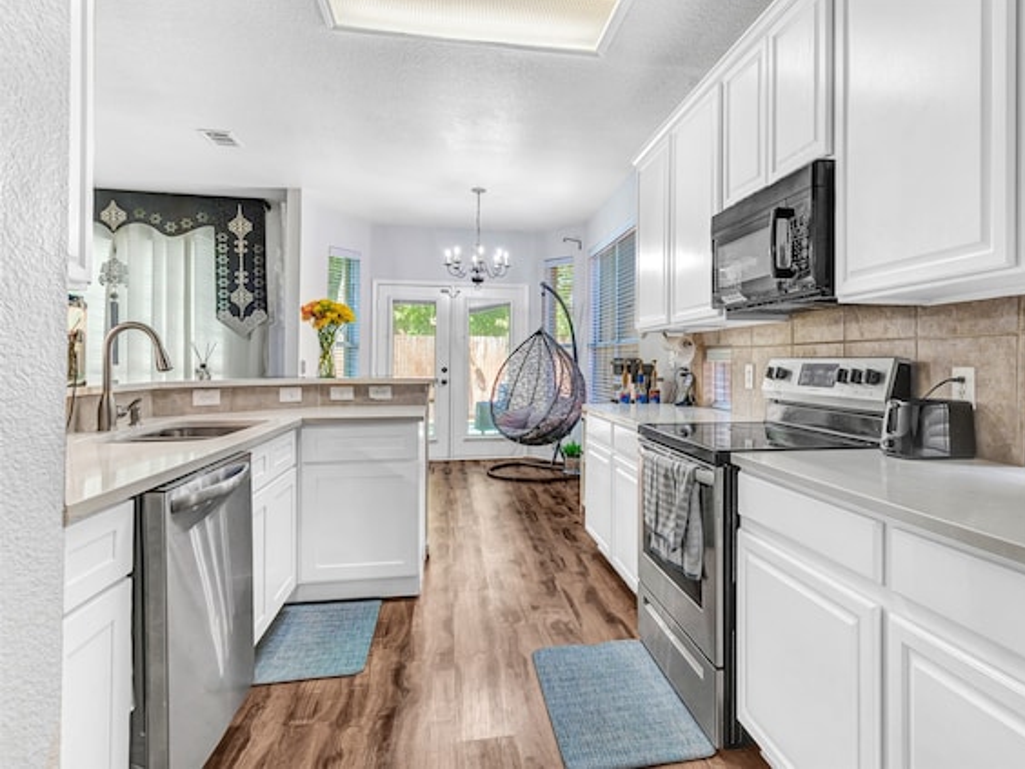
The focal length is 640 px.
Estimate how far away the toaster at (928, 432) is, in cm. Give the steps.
Opposite edges: (883, 430), (975, 430)
True size ~ 25.1 cm
Size in the image = 975 - 883 = 92 px
Depth = focal length * true size / size in the image = 640 * 25.1 / 92 = 174.6 cm
